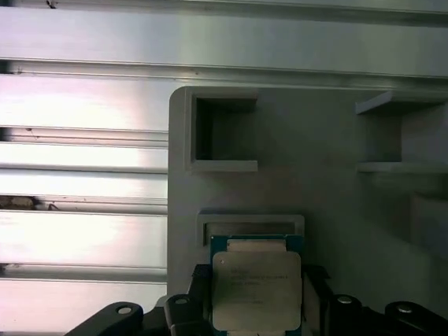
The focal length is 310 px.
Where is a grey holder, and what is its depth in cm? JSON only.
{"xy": [412, 127], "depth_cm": 16.8}
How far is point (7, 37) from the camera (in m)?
0.182
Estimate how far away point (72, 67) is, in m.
0.184
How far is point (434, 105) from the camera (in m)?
0.150
